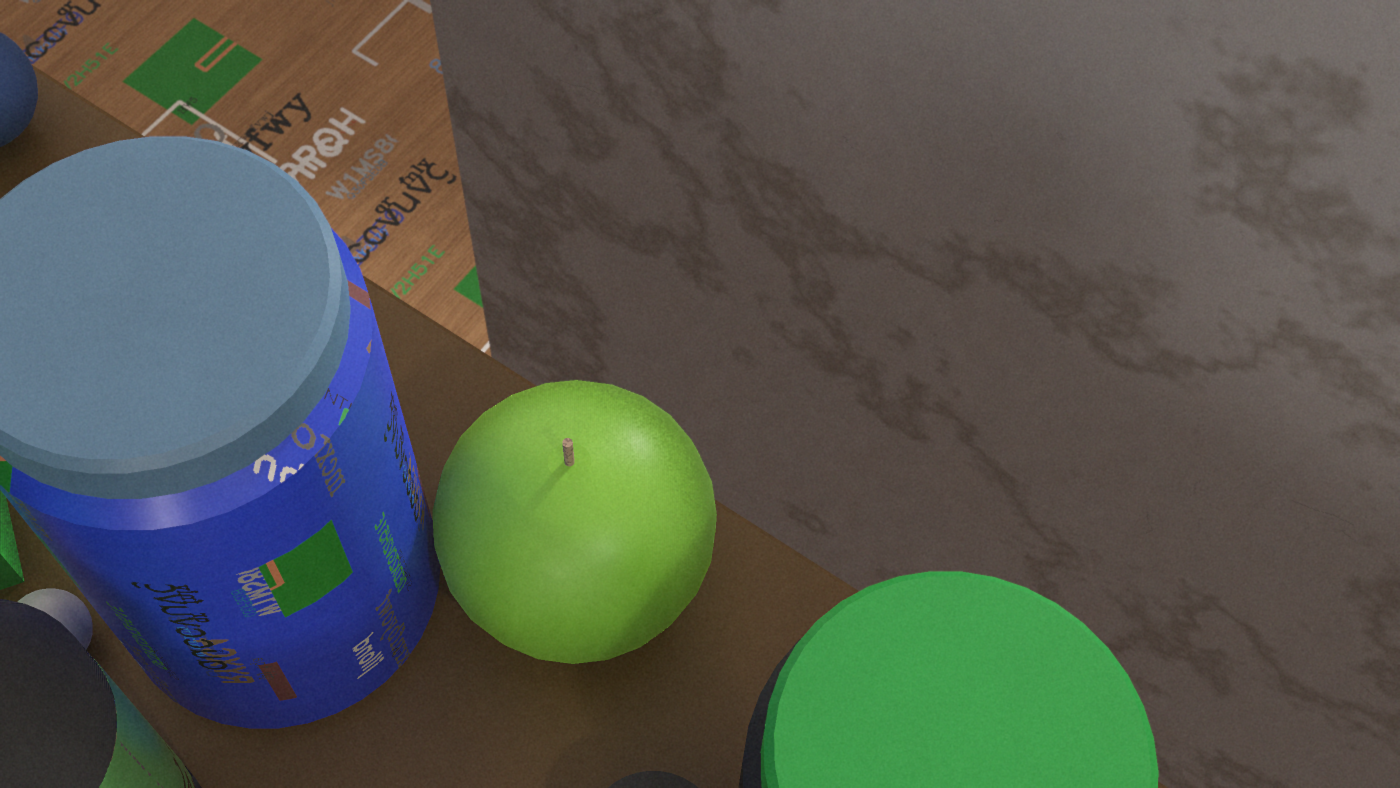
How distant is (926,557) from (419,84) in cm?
77.5

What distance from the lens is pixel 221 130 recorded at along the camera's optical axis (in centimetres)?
149.7

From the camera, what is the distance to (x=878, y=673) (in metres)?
0.34

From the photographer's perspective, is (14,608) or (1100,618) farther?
(1100,618)

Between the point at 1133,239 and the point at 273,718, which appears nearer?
the point at 273,718

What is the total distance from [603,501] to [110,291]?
0.13 m

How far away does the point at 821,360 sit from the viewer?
877mm

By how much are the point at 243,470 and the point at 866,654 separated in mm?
131

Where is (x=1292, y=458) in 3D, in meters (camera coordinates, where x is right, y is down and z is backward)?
(0.249, 0.027, -0.698)

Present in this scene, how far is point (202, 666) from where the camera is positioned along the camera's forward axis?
15.46 inches

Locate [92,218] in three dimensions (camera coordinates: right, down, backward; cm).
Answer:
(-12.3, -3.6, -33.6)

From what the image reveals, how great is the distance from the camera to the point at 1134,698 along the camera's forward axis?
341 millimetres

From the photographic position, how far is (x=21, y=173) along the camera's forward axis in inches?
20.68

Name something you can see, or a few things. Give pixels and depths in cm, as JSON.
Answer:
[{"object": "jar", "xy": [211, 428], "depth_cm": 31.3}]

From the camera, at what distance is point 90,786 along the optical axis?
1.112 feet

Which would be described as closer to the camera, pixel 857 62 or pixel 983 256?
pixel 857 62

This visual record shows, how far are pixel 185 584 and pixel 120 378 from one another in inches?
2.08

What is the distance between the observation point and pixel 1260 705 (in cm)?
87.1
